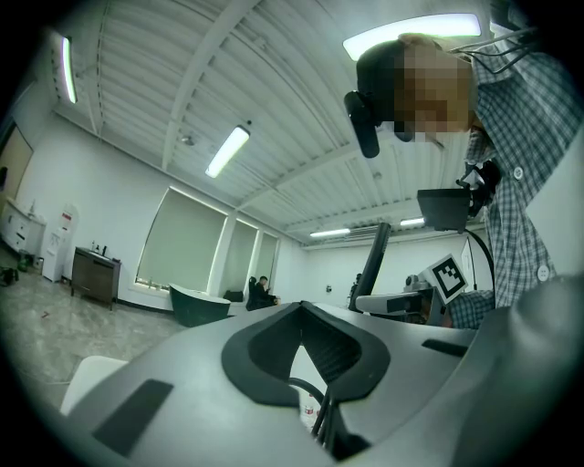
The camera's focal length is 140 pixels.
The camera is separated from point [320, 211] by 11.6 ft.
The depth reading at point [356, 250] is 14.4 ft.
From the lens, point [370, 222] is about 11.7 ft away.
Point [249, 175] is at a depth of 8.6 ft.
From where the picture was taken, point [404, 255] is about 11.0 ft away.
